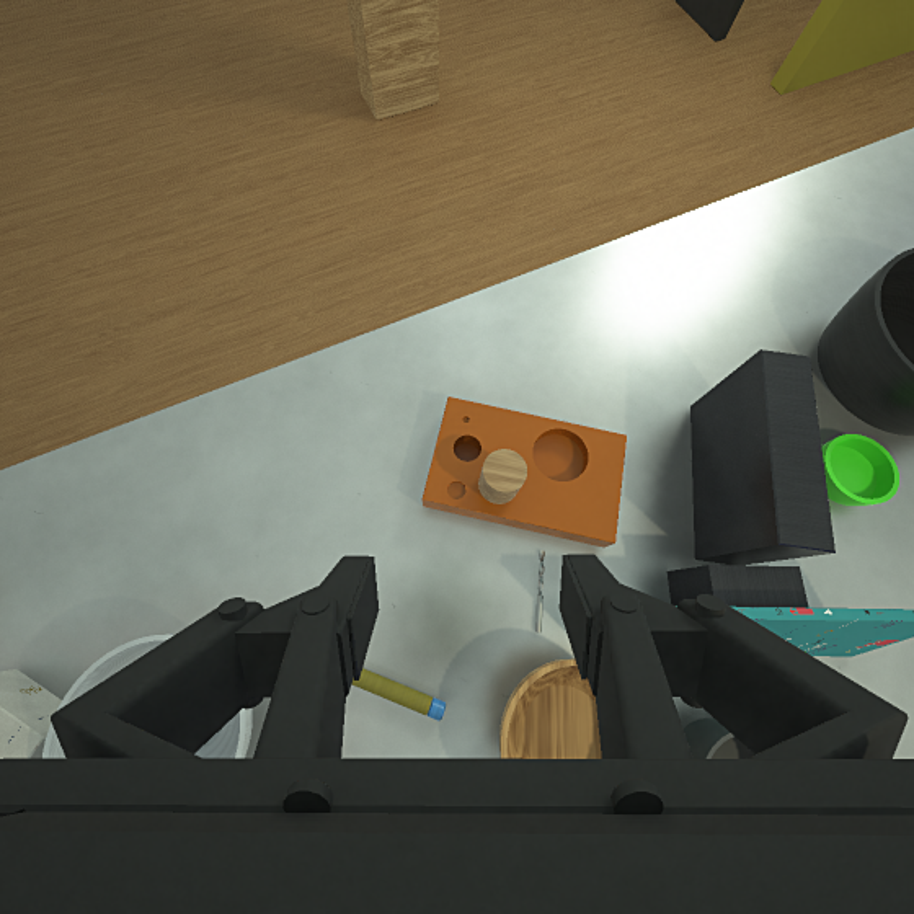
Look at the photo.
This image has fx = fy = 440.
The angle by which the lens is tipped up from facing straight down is 19°.
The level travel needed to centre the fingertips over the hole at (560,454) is 12 centimetres.
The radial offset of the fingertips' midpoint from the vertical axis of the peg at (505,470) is 8 centimetres.
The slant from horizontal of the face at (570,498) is 0°.
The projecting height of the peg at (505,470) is 3 centimetres.
